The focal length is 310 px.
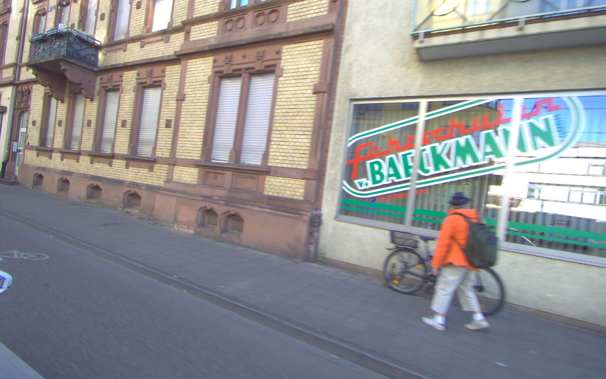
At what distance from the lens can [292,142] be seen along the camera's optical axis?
6.62 m

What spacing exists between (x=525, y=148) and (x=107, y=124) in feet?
39.7

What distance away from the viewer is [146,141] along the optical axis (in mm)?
9726

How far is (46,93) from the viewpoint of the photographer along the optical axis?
13030 millimetres

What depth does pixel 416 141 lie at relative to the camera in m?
5.58

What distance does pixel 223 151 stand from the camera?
308 inches

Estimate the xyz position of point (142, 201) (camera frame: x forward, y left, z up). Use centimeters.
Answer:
(911, 473, -11)

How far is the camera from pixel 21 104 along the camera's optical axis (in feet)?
48.5

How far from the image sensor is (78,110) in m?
12.0

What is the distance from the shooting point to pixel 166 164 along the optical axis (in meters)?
8.86

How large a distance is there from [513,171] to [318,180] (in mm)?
3305

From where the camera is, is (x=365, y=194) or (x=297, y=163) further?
(x=297, y=163)

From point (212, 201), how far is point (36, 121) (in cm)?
1157

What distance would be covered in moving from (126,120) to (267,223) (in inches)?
263

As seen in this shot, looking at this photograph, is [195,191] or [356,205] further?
[195,191]

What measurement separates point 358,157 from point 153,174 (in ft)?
20.5

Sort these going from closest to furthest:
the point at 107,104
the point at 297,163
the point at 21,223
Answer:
the point at 297,163 < the point at 21,223 < the point at 107,104

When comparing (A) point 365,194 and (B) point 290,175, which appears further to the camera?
(B) point 290,175

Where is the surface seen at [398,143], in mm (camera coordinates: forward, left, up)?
(5709, -1728, 953)

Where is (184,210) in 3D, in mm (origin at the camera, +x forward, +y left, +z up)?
(7905, 3046, -301)

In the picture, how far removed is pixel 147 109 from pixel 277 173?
5751mm

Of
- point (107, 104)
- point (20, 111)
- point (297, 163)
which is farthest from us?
point (20, 111)

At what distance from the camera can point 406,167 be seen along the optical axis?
5.60 m
